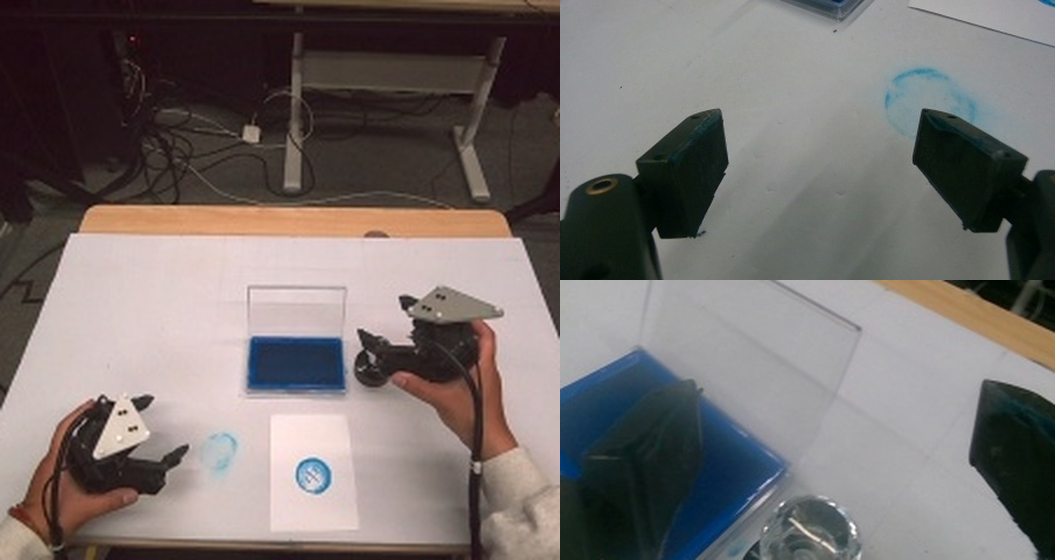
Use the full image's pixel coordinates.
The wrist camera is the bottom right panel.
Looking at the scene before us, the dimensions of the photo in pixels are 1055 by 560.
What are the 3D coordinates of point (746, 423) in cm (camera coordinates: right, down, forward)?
(-3.7, 0.2, 24.4)

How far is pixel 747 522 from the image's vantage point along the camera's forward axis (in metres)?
0.208

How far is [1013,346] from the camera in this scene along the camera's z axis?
36.7cm

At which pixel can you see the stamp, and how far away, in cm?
(810, 547), 13.3 cm

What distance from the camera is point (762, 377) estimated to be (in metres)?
0.224

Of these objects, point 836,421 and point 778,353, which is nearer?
point 778,353

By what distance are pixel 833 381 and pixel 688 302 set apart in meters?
0.102

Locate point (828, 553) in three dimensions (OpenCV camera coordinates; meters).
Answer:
(0.007, 0.043, 0.132)

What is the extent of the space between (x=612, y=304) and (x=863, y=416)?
21.7cm

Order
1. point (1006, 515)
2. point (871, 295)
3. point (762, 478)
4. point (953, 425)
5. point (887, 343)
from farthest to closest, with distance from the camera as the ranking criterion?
point (871, 295) → point (887, 343) → point (953, 425) → point (1006, 515) → point (762, 478)

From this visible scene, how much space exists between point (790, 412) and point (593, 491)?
0.159 metres

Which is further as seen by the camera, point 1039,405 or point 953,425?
point 953,425

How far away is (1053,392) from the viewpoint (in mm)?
306

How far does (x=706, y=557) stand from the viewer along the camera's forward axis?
187mm

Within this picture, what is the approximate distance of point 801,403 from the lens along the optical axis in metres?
0.215

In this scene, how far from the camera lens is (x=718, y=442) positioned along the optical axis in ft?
0.723

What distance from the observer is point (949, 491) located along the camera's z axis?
0.237 meters

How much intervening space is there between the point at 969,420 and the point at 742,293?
175 millimetres
